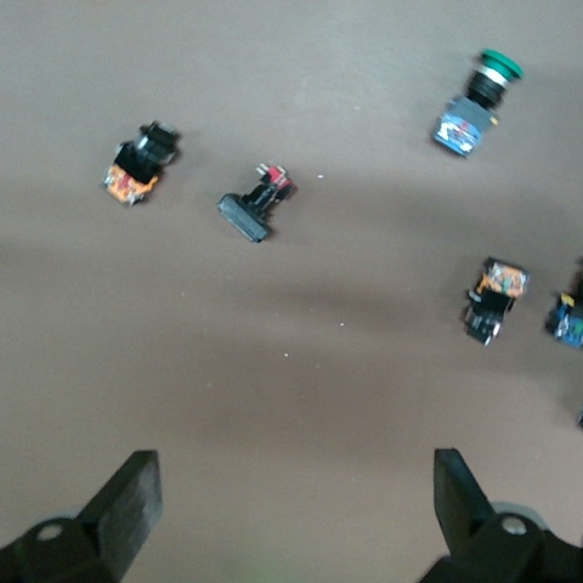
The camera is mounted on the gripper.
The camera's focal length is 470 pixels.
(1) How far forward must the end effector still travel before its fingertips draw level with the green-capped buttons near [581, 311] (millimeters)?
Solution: 255
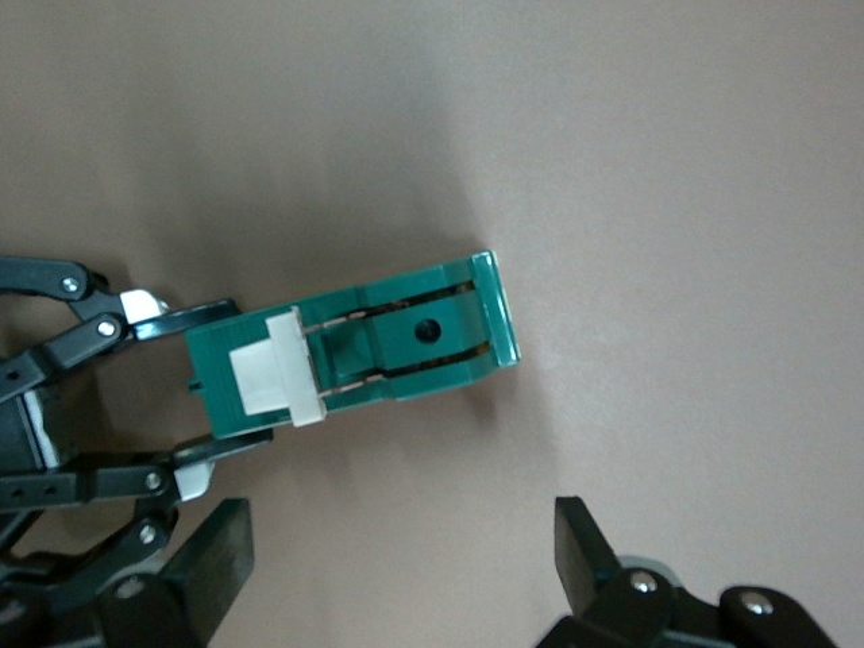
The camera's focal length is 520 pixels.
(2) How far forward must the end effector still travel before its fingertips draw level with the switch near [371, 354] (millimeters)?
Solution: 29
